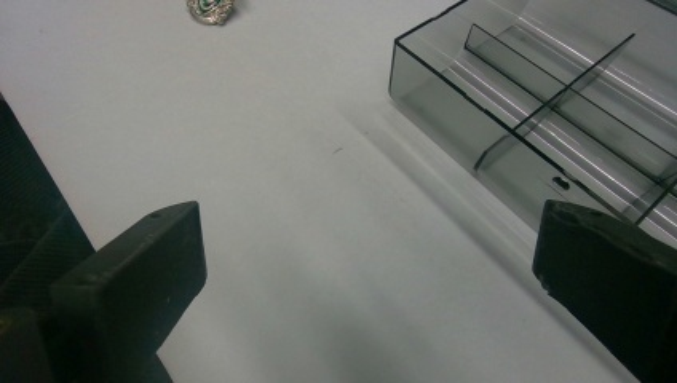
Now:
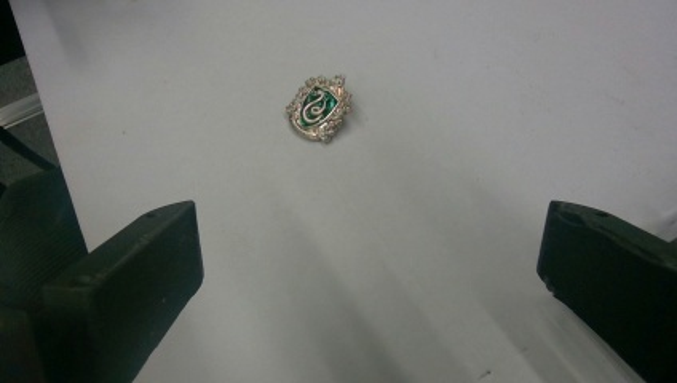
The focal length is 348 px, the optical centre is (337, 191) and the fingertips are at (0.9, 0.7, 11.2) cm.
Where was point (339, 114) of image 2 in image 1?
[228, 1]
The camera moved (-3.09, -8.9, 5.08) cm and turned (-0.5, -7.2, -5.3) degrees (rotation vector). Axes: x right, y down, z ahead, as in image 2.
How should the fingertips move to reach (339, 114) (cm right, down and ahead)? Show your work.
Same point in image 1: (228, 1)
Lens distortion: small
Without the rotation = (228, 1) rotated by (0.5, 7.2, 5.3) degrees = (291, -5)
Parallax in y = -5 - 114 = -119 px
Pixels from centre = -5 - 191 = -196 px
Depth = (focal length * move down - pixels from centre * move ahead) / parallax = (348 * (-8.9) - (-196) * 5.08) / (-119) = (-3097.2 - (-995.68)) / (-119) = -2101.52 / (-119) = 17.7 cm
Right of the camera = (x - centre x) * depth / focal length = (339 - 337) * 17.7 / 348 = 0.1 cm
Down from the camera = (y - centre y) * depth / focal length = (114 - 191) * 17.7 / 348 = -3.9 cm
From the fingertips = (right, down, depth) - fingertips = (0.1, -3.9, 17.7) - (0.9, 0.7, 11.2) = (-0.8, -4.6, 6.5) cm
If I closed now, would that point be between the fingertips? no
